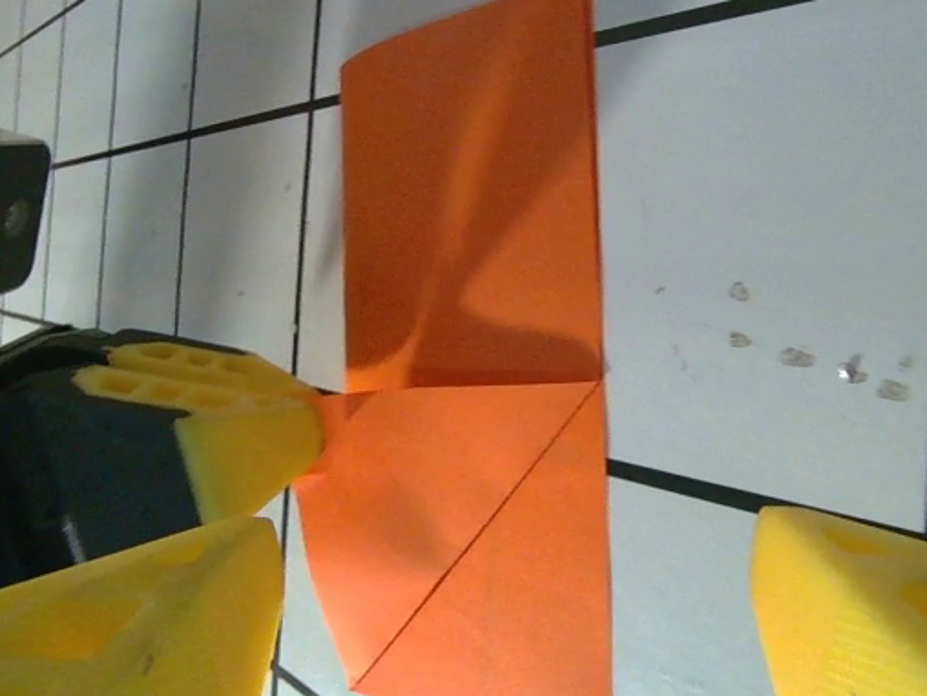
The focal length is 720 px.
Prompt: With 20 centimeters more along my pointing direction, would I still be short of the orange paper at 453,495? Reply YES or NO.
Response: NO

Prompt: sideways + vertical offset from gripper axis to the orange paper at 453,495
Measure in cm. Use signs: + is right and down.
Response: [-1.4, 6.3]

